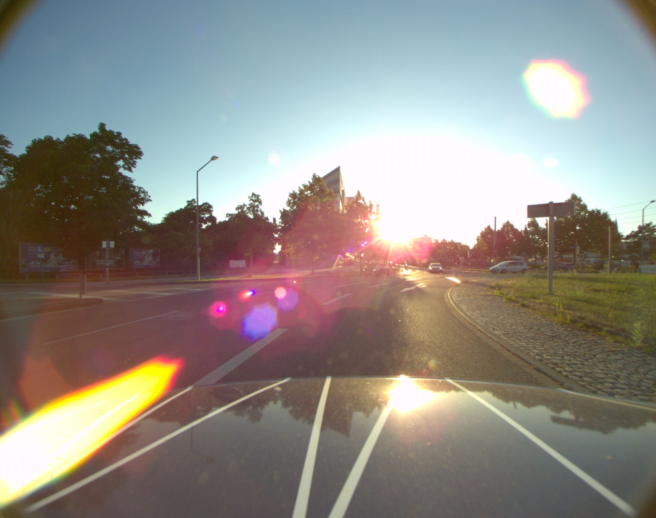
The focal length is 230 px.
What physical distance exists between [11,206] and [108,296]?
23.2m

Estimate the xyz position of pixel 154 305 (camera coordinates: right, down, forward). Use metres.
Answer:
(-7.11, 1.79, 9.39)

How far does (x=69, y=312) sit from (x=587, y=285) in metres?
21.7

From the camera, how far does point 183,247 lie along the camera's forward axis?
3491 centimetres

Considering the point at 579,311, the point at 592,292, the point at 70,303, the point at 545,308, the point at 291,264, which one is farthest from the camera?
the point at 291,264

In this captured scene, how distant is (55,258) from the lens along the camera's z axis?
856 inches

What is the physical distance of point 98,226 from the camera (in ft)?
67.6

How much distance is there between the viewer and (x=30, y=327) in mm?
6369

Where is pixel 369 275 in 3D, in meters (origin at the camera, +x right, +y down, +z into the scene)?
(4.62, 1.62, 26.34)

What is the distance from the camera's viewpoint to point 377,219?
3458 cm

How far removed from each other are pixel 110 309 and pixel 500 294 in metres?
15.3

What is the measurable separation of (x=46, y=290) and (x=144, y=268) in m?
16.0

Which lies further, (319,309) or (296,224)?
(296,224)

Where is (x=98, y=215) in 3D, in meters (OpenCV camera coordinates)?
(-21.07, -4.18, 21.06)

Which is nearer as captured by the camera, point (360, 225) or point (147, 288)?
point (147, 288)

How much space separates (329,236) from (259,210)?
29.0ft

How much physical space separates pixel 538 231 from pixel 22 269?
8545cm

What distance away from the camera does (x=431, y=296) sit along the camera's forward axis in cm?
1039

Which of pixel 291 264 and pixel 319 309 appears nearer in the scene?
pixel 319 309

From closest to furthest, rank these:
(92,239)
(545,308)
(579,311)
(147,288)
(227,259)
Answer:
(579,311), (545,308), (147,288), (92,239), (227,259)

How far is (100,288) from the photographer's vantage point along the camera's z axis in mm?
15978

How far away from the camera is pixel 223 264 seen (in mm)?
48036

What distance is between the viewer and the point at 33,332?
5.83m
